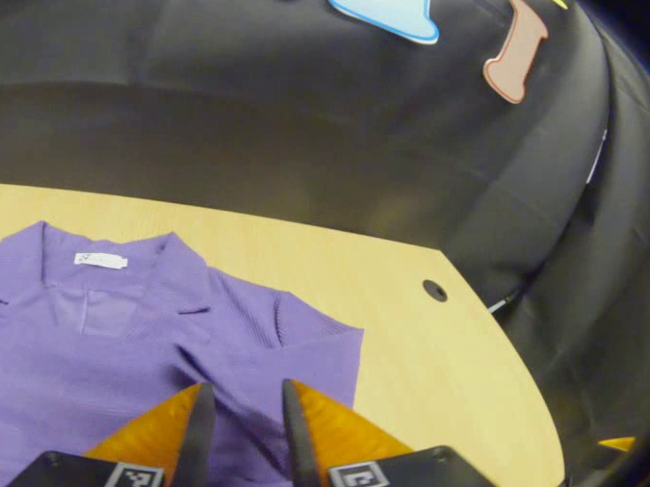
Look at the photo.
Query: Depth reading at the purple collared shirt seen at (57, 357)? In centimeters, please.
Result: around 14.3 cm
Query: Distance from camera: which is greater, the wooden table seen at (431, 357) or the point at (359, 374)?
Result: the wooden table seen at (431, 357)
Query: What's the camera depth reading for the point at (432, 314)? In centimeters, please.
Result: around 45.3 cm
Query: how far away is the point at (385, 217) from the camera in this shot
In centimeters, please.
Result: around 56.5 cm
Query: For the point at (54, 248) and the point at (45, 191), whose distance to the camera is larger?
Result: the point at (45, 191)
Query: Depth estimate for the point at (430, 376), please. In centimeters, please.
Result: around 33.5 cm
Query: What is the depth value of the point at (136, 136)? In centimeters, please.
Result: around 33.6 cm
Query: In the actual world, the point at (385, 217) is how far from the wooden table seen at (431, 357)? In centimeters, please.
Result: around 29.8 cm
